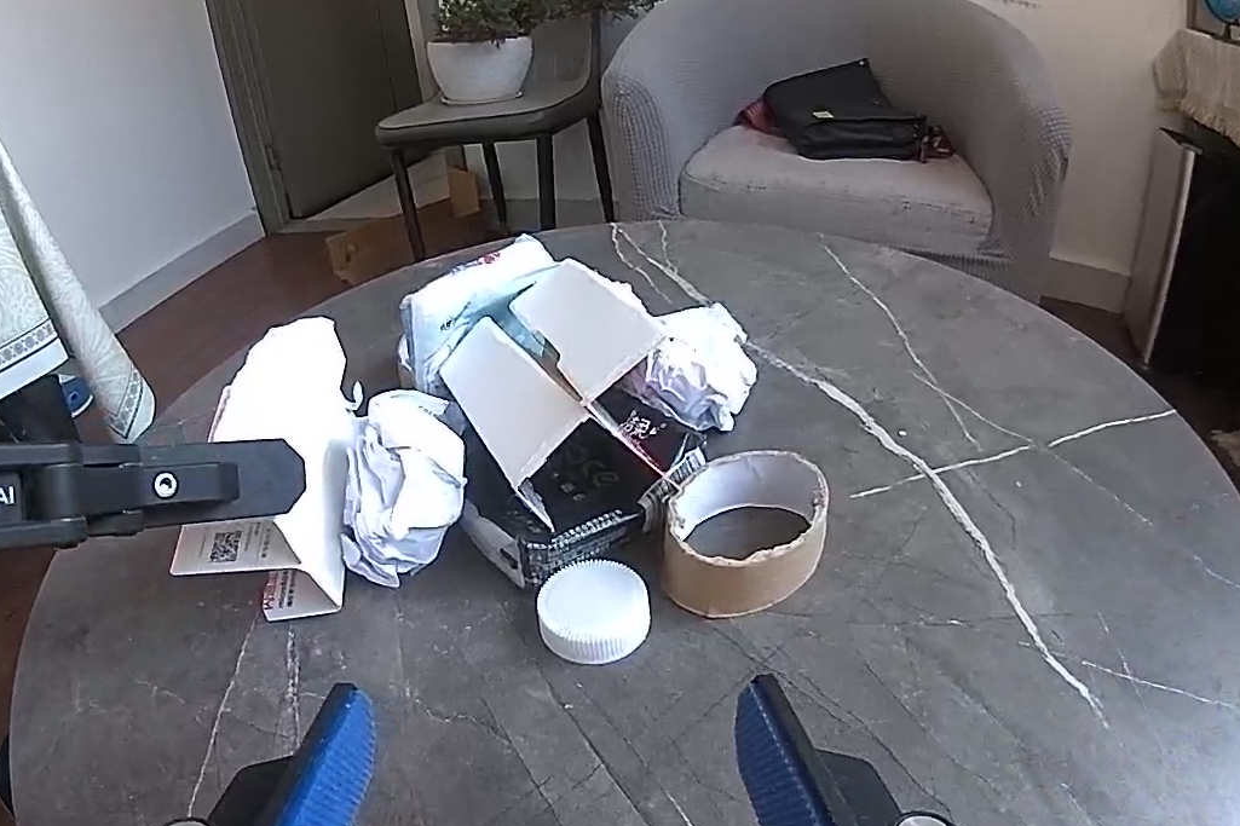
**If the arm drove the camera straight at either of the plant or the white cap @ (594,610) at the same speed, which would leave more time to stop before impact?
[a] the plant
[b] the white cap**
[a]

**If a portrait-mode effect kept the foreground crisp and blurred the background, which of the white cap @ (594,610) or the plant would end up sharper?
[a] the white cap
[b] the plant**
[a]

**Using top-left origin pixel coordinates, which of the plant or the white cap @ (594,610) has the maximum vertical coordinate?
[a] the plant
[b] the white cap**
[b]

